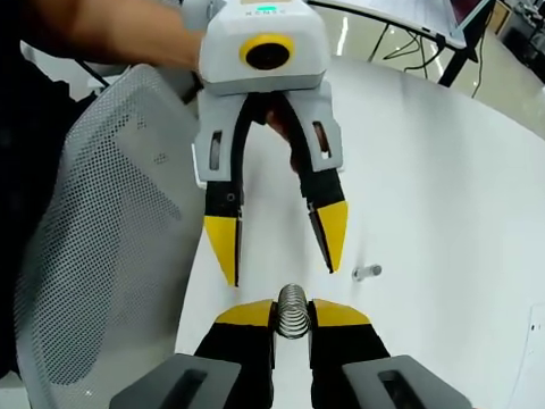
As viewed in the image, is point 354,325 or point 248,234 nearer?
point 354,325

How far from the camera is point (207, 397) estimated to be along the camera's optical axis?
0.044 m

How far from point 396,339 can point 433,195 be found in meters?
0.203

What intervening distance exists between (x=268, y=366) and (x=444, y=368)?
31.3cm

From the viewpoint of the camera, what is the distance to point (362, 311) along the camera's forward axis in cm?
24.2

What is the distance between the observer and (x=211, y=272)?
26.8 cm

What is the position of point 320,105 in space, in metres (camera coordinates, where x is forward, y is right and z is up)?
(0.147, 0.032, 0.066)

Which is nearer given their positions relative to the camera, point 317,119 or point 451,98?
point 317,119

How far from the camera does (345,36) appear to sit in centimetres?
155.9

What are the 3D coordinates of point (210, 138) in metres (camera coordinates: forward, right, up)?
(0.144, -0.039, 0.041)

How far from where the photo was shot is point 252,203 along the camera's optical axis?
0.297 m

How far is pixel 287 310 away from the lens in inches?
4.18

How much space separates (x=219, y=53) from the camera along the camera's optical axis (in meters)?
0.098

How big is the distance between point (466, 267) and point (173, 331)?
46.1 centimetres

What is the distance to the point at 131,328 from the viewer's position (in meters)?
0.229

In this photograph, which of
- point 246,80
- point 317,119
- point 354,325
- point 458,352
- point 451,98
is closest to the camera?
point 354,325

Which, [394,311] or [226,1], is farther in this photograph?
[394,311]

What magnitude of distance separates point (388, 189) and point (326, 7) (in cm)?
30.5

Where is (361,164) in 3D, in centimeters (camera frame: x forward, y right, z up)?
(31.1, 12.2, 5.5)

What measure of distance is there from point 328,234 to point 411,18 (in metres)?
0.345

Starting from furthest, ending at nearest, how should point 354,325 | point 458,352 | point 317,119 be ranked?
1. point 458,352
2. point 317,119
3. point 354,325

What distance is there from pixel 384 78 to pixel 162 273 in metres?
0.496

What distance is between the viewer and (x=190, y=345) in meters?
0.236
